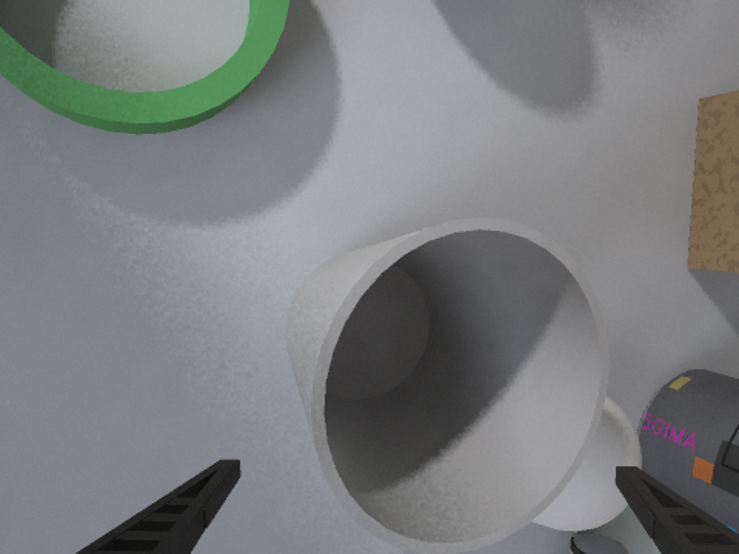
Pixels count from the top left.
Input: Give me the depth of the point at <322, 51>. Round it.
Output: 21 cm
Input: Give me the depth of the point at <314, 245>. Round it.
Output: 21 cm
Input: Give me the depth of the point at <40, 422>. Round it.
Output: 19 cm
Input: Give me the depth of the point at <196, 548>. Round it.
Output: 21 cm
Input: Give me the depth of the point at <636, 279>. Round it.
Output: 27 cm
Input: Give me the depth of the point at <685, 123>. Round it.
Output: 27 cm
